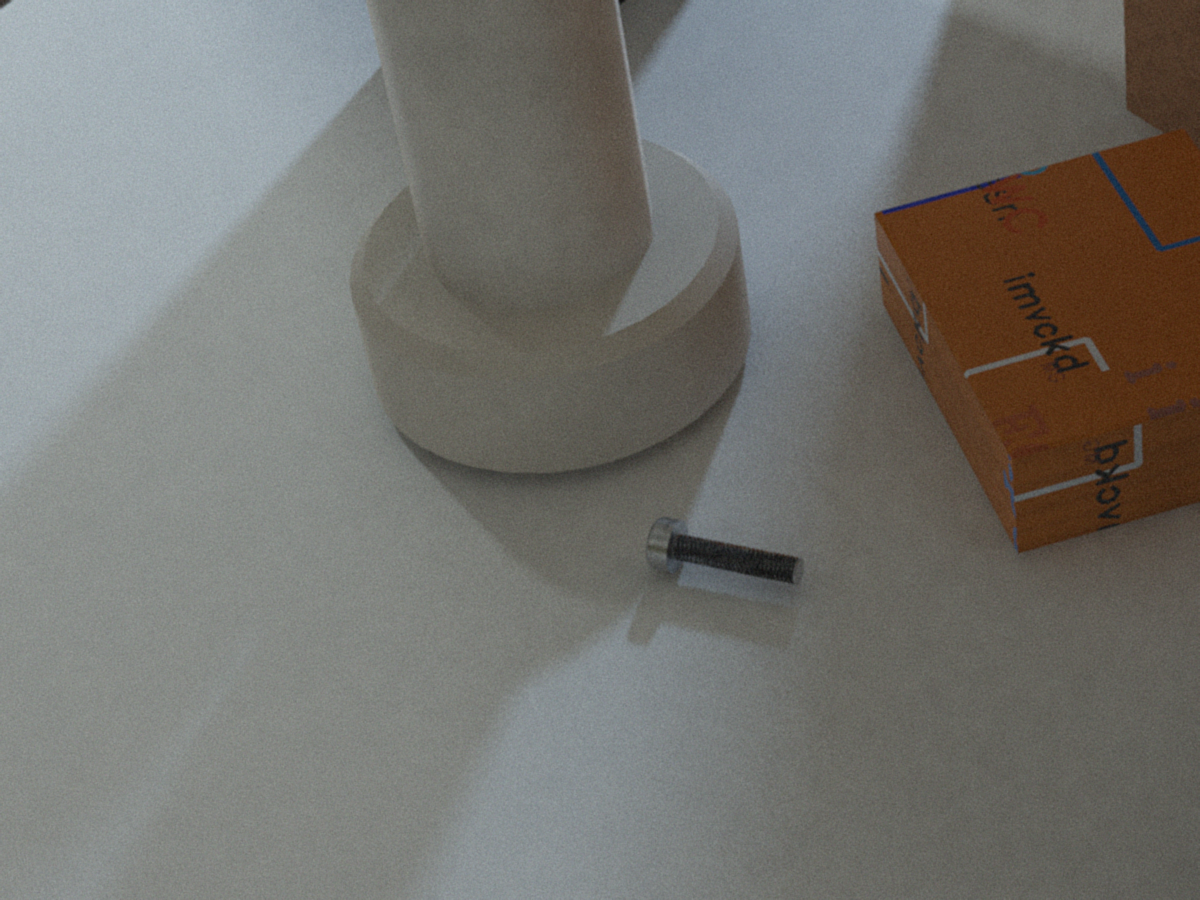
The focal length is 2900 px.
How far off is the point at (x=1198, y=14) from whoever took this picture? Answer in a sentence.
From where the picture was taken, the point at (x=1198, y=14) is about 66.4cm away.
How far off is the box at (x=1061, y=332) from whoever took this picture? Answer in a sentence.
From where the picture was taken, the box at (x=1061, y=332) is about 60.7cm away.
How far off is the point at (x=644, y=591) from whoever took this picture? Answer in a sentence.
From where the picture was taken, the point at (x=644, y=591) is about 60.8cm away.
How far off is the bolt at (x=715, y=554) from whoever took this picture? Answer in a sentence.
From where the picture was taken, the bolt at (x=715, y=554) is about 60.3cm away.
